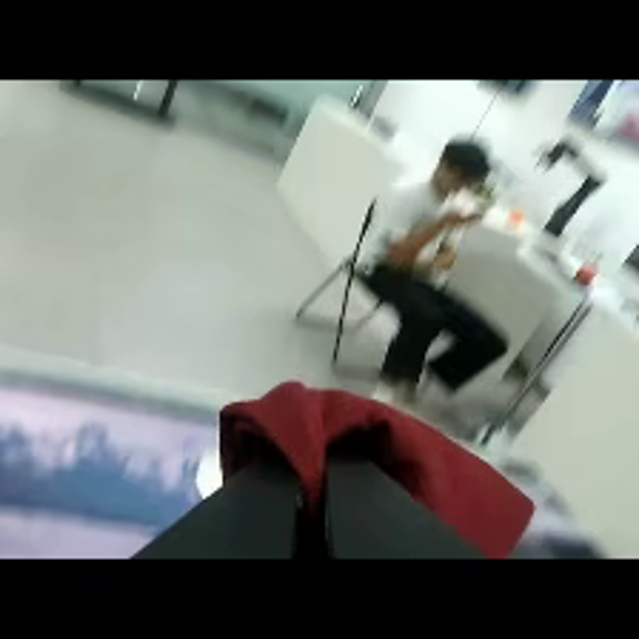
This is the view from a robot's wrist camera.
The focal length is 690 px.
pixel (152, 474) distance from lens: 35 inches
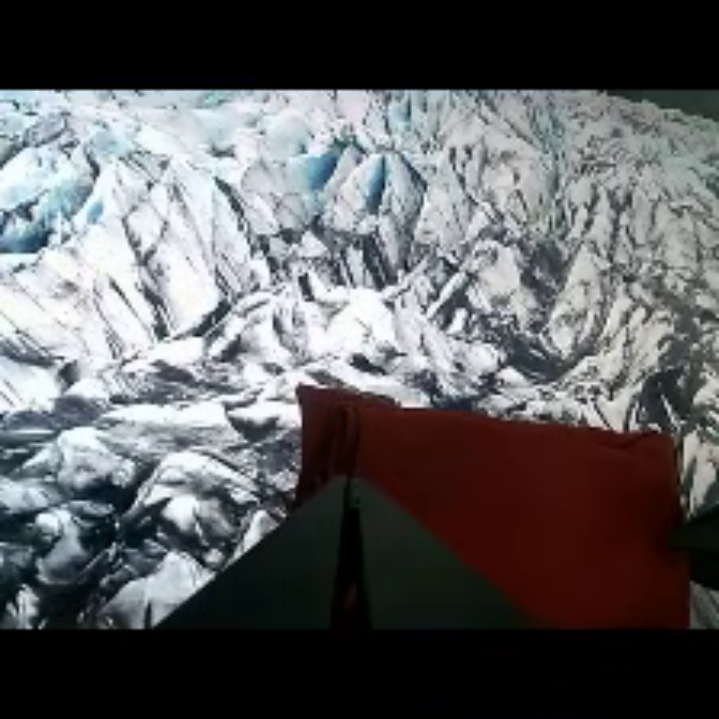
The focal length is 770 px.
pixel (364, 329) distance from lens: 22 inches
